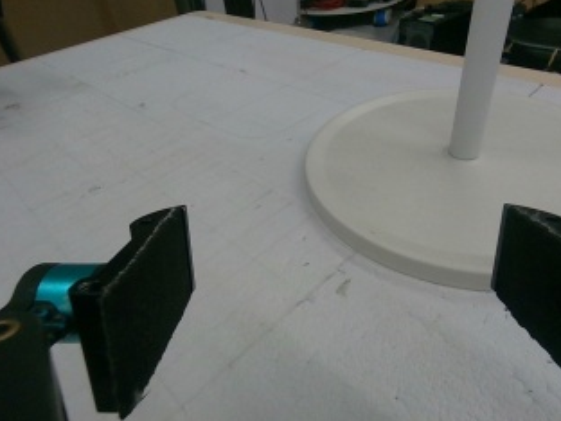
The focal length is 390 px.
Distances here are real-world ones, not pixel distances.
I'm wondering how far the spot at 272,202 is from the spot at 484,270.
about 12.8 cm
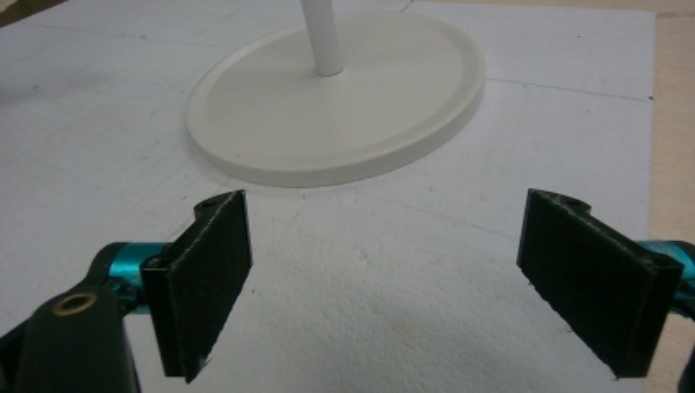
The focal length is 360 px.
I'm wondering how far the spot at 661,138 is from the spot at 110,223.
about 28.2 cm
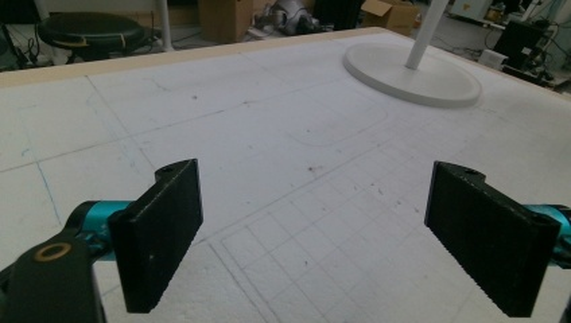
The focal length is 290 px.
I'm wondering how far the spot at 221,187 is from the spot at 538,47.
about 388.4 cm
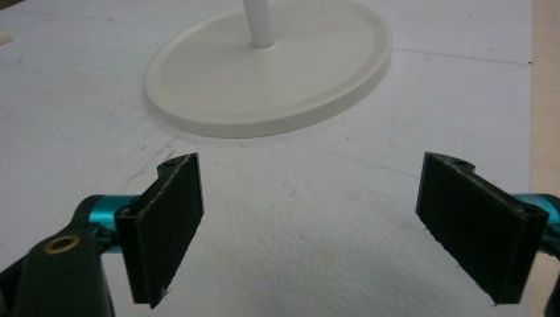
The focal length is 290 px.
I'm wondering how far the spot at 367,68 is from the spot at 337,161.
about 7.8 cm
